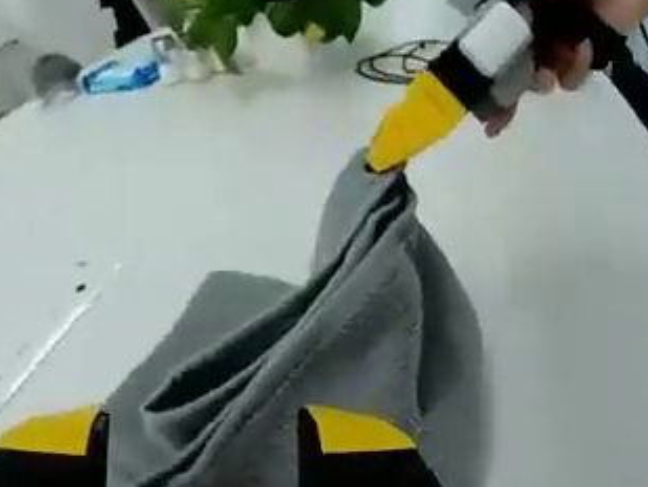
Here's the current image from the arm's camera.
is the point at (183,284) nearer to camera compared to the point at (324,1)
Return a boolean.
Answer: true
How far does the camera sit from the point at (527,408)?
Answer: Estimated at 9.6 in.
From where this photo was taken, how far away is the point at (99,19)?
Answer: It's roughly 102.6 in from the lens.
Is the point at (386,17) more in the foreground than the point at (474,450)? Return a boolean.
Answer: false
